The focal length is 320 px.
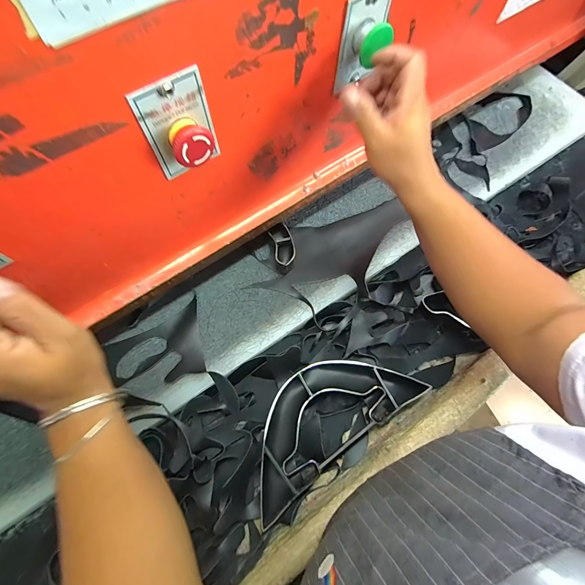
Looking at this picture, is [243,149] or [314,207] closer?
[243,149]

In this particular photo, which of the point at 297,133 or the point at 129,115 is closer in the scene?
the point at 129,115

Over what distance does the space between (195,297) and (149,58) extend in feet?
1.017

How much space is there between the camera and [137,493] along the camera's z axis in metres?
0.251

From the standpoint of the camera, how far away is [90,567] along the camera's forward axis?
22.3 cm

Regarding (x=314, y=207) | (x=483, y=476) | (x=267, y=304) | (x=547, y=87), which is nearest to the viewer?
(x=483, y=476)

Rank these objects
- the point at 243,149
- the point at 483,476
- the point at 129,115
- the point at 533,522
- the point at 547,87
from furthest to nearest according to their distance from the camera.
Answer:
the point at 547,87
the point at 243,149
the point at 129,115
the point at 483,476
the point at 533,522

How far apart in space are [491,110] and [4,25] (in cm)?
74.4

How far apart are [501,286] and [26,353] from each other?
409 mm

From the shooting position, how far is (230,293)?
48.4 cm

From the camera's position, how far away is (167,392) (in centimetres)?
42.4

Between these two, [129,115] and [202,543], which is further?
[202,543]

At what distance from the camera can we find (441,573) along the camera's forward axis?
174 mm

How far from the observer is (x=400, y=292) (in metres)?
0.530

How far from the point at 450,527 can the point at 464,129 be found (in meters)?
0.646

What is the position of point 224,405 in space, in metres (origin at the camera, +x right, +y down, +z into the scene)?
(-0.094, 0.158, 0.447)

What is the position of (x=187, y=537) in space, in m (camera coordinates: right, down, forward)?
(-0.092, 0.214, 0.280)

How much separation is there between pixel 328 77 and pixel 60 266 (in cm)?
34.3

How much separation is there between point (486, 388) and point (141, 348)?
0.472 metres

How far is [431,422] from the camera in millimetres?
414

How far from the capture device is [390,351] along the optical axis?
47.3cm

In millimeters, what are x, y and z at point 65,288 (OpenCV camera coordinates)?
(-249, -4, 350)

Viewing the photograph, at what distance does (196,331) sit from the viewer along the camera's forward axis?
46.0 centimetres
